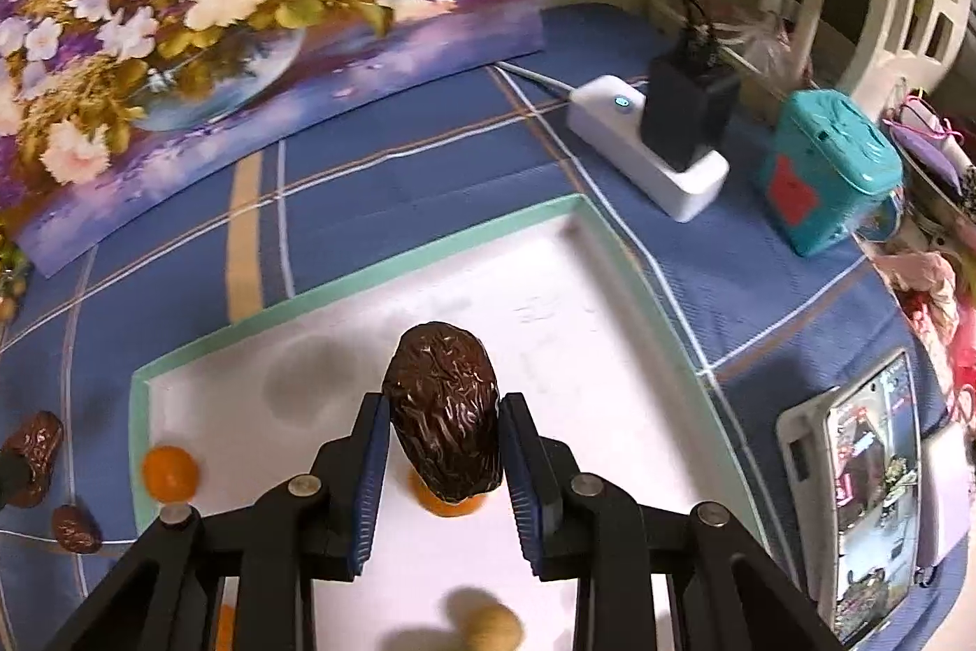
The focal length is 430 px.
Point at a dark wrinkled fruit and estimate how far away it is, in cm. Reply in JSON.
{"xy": [439, 384], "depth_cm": 11.3}
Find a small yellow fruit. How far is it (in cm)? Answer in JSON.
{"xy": [493, 630], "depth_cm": 13.3}
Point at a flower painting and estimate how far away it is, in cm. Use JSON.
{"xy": [152, 8], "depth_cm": 22.0}
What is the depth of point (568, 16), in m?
0.376
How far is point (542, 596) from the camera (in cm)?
15.4
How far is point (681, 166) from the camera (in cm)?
21.4
